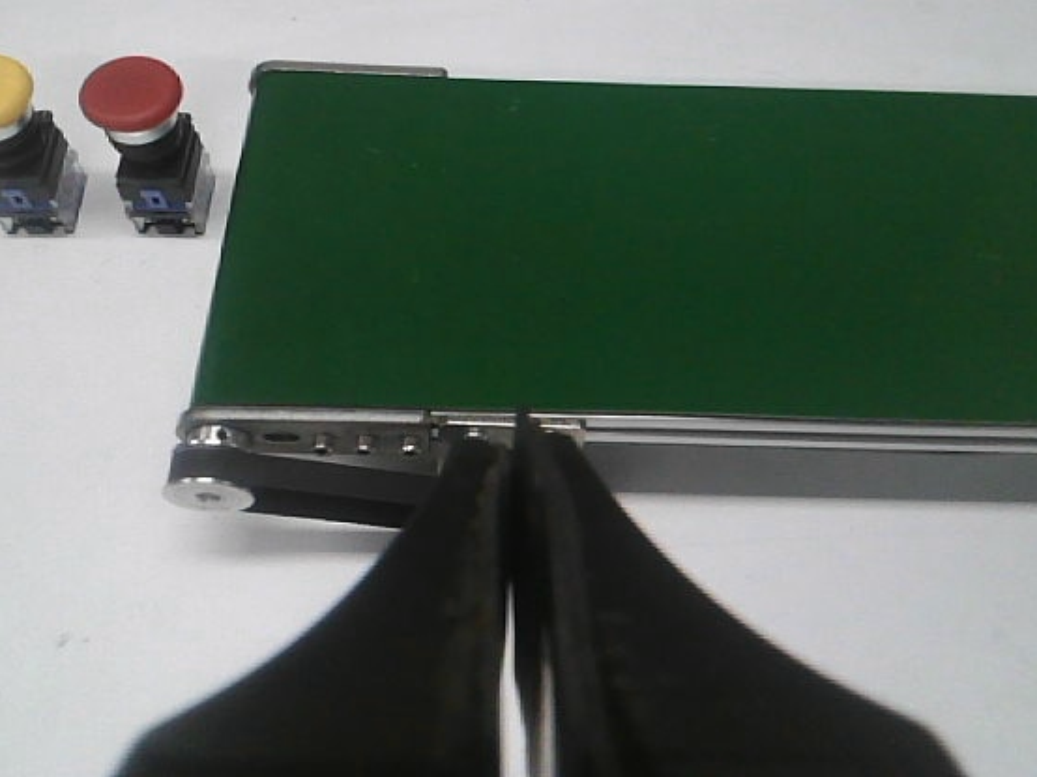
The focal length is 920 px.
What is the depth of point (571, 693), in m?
0.061
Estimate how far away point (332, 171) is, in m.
0.354
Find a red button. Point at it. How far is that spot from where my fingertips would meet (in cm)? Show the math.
Where the fingertips would meet: pixel (503, 552), depth ≈ 11.6 cm
Red button: pixel (133, 92), depth ≈ 36.1 cm
Ahead = object depth - fingertip depth = 36.1 - 11.6 = 24.5 cm
Right of the fingertips ≈ -14.5 cm
Down from the fingertips ≈ -11.0 cm
Distance = √(ahead² + right² + down²) = √(24.5² + (-14.5)² + (-11.0)²) = 30.5 cm
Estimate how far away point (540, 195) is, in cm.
35.2
